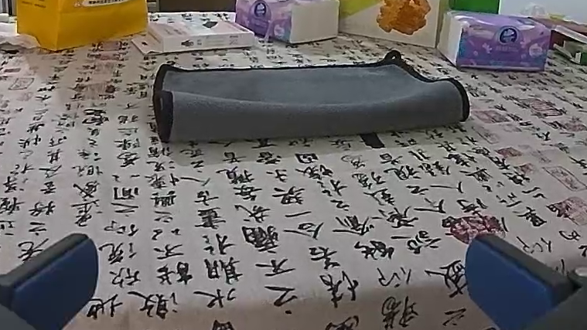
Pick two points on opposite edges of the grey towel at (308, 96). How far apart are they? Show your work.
Real span ≈ 29.6 cm
Opposite edges: (154, 106), (463, 87)
Span in the image = √((463 - 154)² + (106 - 87)²) = 310 px
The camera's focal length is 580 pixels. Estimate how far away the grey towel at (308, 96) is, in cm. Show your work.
Distance = focal length · real span / span in the image = 580 · 29.6 / 310 = 55.4 cm
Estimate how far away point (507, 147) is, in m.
0.51
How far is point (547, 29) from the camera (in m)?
0.74
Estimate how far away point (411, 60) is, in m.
0.80
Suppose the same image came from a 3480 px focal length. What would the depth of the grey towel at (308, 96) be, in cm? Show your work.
Distance = focal length · real span / span in the image = 3480 · 29.6 / 310 = 332.3 cm
